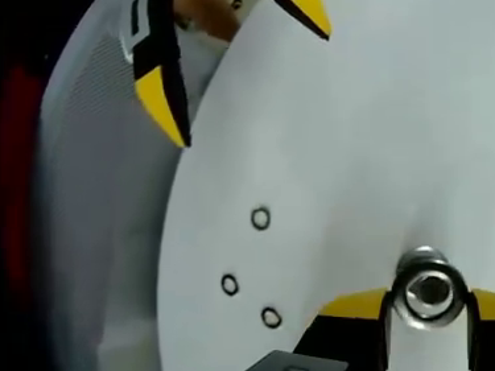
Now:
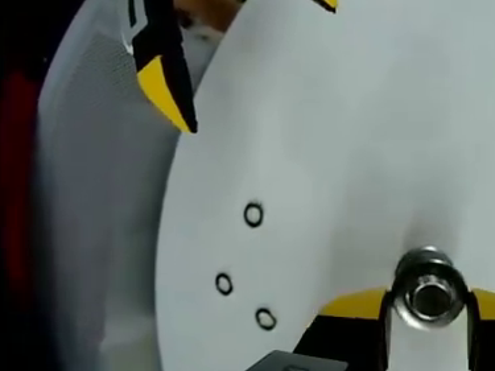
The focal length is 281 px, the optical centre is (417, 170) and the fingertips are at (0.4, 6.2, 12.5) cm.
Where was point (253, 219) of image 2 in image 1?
[261, 222]
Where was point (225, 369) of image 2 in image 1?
[225, 367]
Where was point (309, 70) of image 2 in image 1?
[309, 86]
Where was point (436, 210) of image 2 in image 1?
[432, 214]
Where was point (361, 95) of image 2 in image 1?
[358, 109]
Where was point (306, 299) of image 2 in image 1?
[309, 298]
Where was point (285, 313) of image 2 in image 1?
[290, 312]
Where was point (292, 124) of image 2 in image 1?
[294, 135]
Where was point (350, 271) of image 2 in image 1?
[350, 272]
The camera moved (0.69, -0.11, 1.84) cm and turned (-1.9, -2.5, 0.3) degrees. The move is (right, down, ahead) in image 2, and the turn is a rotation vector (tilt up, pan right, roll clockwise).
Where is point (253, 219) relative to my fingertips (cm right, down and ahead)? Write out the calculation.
Same point in image 1: (261, 222)
Lens distortion: large, but it has little effect on this depth
Without the rotation = (261, 222) rotated by (1.9, 2.5, -0.3) degrees = (278, 212)
Disparity in x = 278 - 253 = 25 px
Pixels from centre = 278 - 417 = -139 px
Depth = (focal length * move right - pixels from centre * move ahead) / disparity = (281 * 0.69 - (-139) * 1.84) / 25 = (193.89 - (-255.76)) / 25 = 449.65 / 25 = 18.0 cm
Right of the camera ≈ -12.1 cm
Down from the camera ≈ 3.6 cm
From the fingertips = (right, down, depth) - fingertips = (-12.1, 3.6, 18.0) - (0.4, 6.2, 12.5) = (-12.5, -2.6, 5.5) cm
Between the fingers? no
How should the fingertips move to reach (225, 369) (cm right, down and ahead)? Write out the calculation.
Same point in image 1: (225, 367)
Lens distortion: too large to triangulate
Depth ≈ 15.3 cm
Right of the camera ≈ -16.7 cm
Down from the camera ≈ 17.2 cm
From the fingertips = (right, down, depth) - fingertips = (-16.7, 17.2, 15.3) - (0.4, 6.2, 12.5) = (-17.1, 11.0, 2.8) cm
Between the fingers? no
